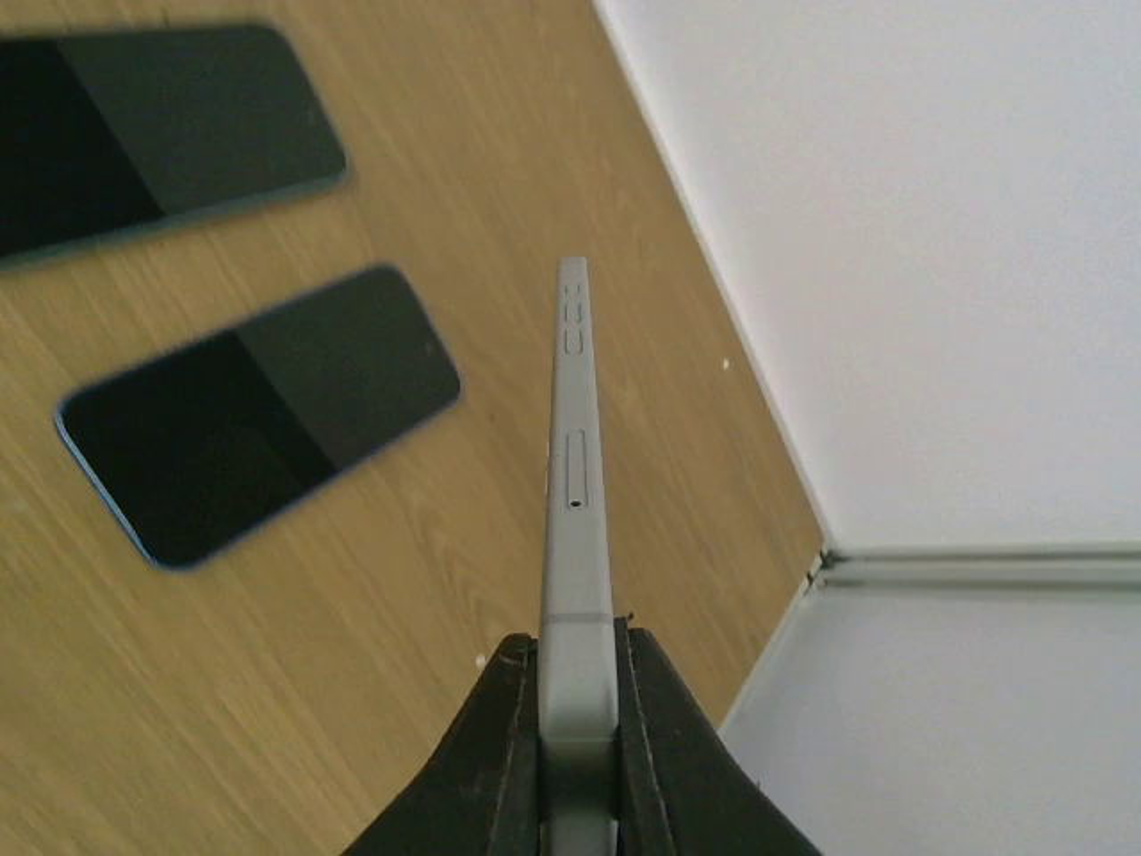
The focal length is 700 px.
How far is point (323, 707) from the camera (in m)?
0.27
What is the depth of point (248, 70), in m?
0.28
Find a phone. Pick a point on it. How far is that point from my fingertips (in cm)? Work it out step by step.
Where the fingertips would meet: pixel (576, 670), depth ≈ 9.6 cm
Phone: pixel (207, 437), depth ≈ 25.0 cm
Ahead = object depth - fingertip depth = 25.0 - 9.6 = 15.4 cm
Right of the fingertips ≈ -13.2 cm
Down from the fingertips ≈ -3.0 cm
Straight-line distance = sqrt(ahead^2 + right^2 + down^2) = sqrt(15.4^2 + (-13.2)^2 + (-3.0)^2) = 20.5 cm
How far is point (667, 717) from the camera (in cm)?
6.7
